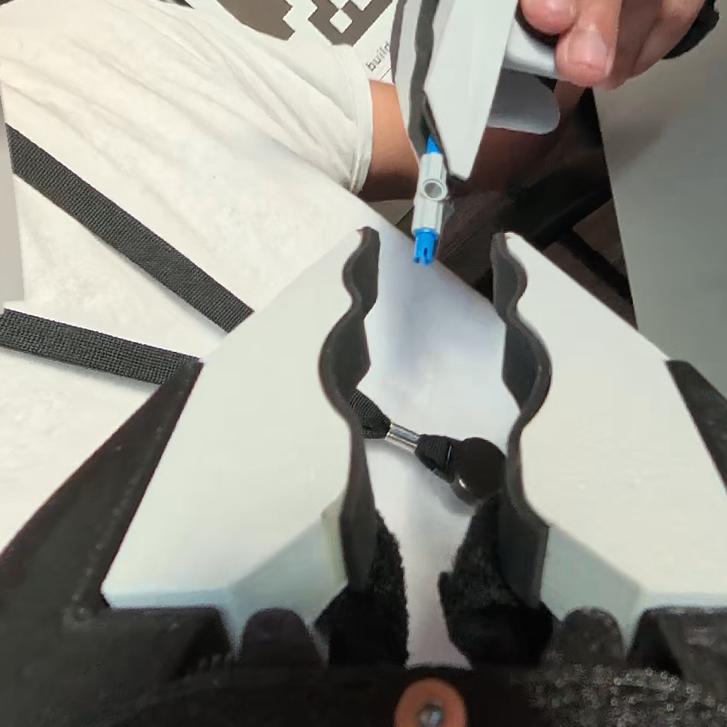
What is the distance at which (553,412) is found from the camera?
0.083m

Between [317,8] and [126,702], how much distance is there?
0.755 m

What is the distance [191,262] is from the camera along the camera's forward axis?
27.5cm

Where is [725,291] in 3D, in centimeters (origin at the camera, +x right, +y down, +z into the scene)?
(11.9, -2.4, 18.2)

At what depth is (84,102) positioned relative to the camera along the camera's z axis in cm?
29.0

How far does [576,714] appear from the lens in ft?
0.168

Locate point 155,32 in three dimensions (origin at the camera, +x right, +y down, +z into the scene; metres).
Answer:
(-0.110, -0.181, 0.329)

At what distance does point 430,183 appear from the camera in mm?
162

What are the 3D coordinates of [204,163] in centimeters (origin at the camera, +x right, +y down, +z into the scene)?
(-7.5, -9.9, 29.9)

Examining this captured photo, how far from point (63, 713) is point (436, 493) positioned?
0.742ft

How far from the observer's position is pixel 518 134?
0.431 meters

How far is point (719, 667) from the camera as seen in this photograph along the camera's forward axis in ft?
0.183

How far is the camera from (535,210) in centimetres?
47.5

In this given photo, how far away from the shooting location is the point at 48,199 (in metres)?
0.258
